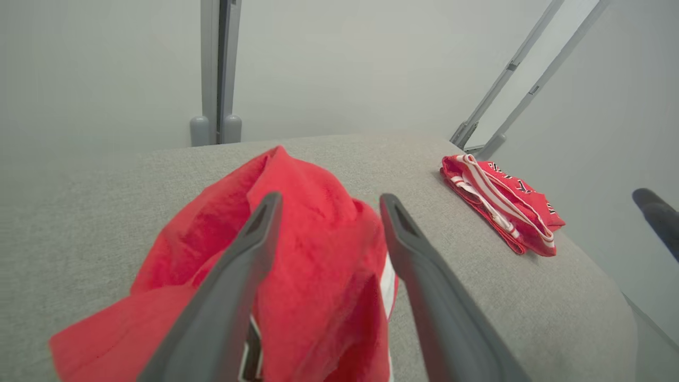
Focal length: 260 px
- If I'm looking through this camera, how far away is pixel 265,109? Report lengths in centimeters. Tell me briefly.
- 62.1cm, roughly.
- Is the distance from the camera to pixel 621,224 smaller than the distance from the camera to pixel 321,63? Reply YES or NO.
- NO.
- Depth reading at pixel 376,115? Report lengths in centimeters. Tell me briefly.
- It's about 83.3cm away.
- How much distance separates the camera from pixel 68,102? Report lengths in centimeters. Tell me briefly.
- The depth is 41.4cm.
